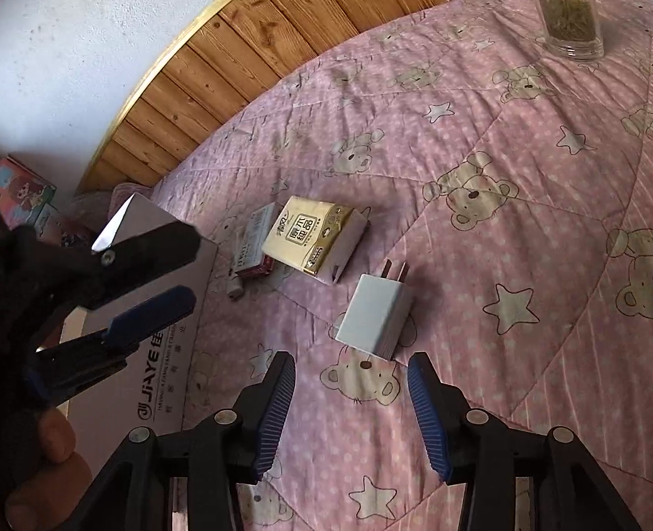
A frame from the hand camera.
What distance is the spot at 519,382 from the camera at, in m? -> 0.114 m from the camera.
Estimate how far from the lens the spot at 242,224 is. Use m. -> Its depth is about 0.330 m.
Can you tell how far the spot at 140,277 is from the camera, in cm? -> The spot at 140,277 sits about 9.7 cm away.
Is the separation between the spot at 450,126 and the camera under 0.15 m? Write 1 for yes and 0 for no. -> 0
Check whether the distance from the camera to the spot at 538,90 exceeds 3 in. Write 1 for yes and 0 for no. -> 1
